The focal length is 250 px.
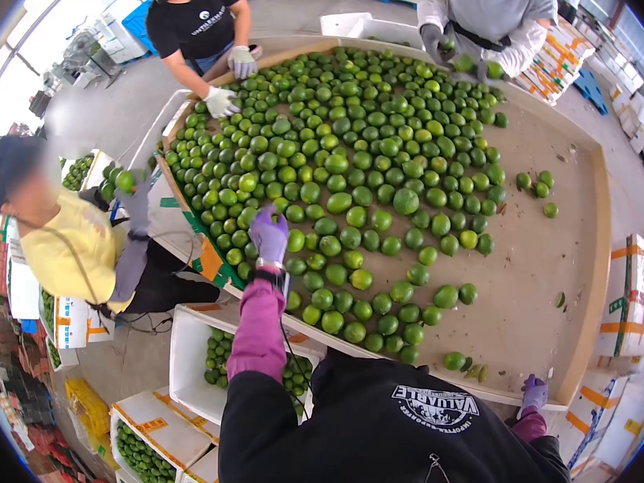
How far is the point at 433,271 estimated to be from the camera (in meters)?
0.60

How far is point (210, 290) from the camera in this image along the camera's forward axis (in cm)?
164.2

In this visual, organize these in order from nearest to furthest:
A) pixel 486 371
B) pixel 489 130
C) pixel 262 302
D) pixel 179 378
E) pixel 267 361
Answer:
pixel 267 361
pixel 262 302
pixel 486 371
pixel 489 130
pixel 179 378

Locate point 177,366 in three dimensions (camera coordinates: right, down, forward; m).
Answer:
(-0.585, 0.512, 0.785)

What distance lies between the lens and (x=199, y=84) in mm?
714

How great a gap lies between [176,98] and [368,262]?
1.38 m

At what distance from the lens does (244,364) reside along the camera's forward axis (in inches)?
12.81

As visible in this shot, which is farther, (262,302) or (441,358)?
(441,358)

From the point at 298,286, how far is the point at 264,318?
21.8 cm

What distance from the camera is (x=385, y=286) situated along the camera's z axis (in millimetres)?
627

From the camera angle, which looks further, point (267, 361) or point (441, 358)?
point (441, 358)

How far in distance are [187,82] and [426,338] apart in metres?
1.17

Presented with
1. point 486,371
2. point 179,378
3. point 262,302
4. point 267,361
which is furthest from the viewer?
point 179,378

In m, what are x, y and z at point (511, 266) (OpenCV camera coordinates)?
(0.548, 0.078, 0.559)

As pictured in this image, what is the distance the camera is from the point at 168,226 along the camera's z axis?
31.48 inches

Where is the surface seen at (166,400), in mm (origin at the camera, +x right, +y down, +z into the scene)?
(-861, 884, 948)

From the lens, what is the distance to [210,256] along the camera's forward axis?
0.64 m

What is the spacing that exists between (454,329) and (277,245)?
0.50 m

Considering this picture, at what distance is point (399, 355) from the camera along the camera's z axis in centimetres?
55.0

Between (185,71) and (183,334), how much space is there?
101.1 centimetres

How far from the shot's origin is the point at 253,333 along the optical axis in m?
0.39

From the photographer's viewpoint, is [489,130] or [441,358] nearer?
[441,358]

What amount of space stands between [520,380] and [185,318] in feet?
3.75
